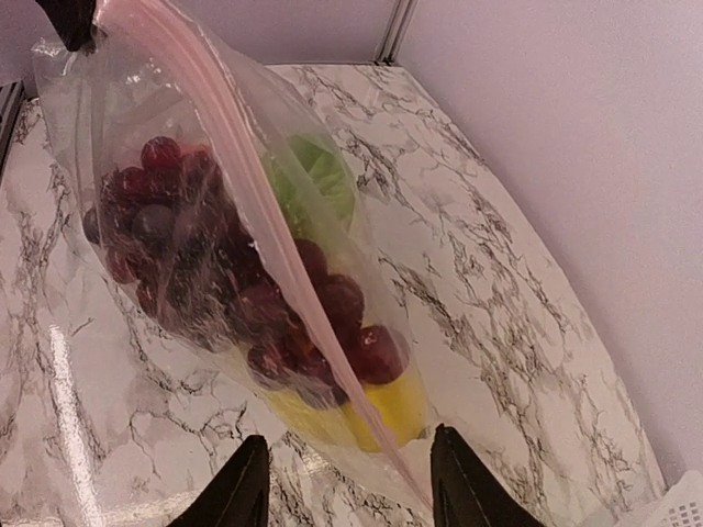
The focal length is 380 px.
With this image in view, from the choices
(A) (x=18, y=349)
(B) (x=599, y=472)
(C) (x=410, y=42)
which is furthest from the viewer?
(C) (x=410, y=42)

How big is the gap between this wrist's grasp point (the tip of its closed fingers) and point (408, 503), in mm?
248

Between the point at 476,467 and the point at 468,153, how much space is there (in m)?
0.579

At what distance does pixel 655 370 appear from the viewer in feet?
1.223

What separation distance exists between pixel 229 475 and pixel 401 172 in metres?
0.474

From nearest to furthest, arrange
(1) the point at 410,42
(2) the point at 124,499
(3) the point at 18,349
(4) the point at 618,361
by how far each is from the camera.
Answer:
(2) the point at 124,499, (3) the point at 18,349, (4) the point at 618,361, (1) the point at 410,42

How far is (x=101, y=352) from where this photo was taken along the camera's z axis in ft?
0.922

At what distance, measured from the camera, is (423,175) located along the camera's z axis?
51.2 cm

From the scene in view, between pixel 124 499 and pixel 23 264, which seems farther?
pixel 23 264

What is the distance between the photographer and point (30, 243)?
31.2cm

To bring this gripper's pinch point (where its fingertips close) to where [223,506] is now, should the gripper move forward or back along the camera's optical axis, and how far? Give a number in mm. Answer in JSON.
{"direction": "back", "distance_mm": 34}

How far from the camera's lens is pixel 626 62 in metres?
0.335

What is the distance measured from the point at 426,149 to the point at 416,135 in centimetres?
3.4

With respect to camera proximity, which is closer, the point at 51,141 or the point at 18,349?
the point at 18,349

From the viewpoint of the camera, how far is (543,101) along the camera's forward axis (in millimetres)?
468

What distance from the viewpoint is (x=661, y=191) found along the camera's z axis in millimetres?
341

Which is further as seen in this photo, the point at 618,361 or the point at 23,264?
the point at 618,361

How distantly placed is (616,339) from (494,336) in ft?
0.719

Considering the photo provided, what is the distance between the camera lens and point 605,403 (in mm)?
378

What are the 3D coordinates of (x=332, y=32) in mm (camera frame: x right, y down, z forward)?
(-19, -444, 647)

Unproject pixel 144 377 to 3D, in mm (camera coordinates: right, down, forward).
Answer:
(-168, 99, 282)

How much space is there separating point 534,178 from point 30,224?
0.675m

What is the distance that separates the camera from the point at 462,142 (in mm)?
591

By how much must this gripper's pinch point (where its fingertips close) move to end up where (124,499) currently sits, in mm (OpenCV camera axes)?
(-172, 135, 129)

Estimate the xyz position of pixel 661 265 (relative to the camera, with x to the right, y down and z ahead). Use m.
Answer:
(0.399, 0.006, 0.356)

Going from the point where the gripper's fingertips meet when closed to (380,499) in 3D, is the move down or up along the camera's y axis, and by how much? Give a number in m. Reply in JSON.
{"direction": "down", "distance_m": 0.148}

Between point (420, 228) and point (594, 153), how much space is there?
0.268 metres
